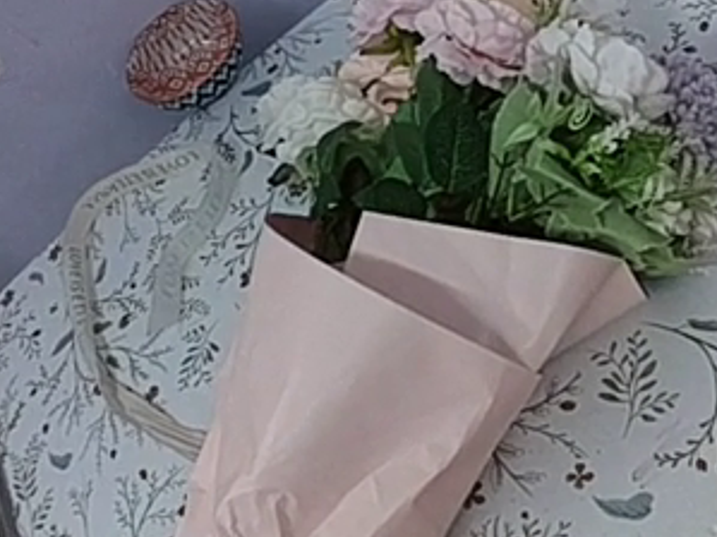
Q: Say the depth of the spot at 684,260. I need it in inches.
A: 14.0
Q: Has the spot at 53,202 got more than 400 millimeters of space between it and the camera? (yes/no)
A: Yes.
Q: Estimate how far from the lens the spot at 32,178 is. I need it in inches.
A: 29.9
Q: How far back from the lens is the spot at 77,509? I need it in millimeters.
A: 518
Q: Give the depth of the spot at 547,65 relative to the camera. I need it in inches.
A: 14.8
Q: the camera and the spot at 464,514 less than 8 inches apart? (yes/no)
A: No.
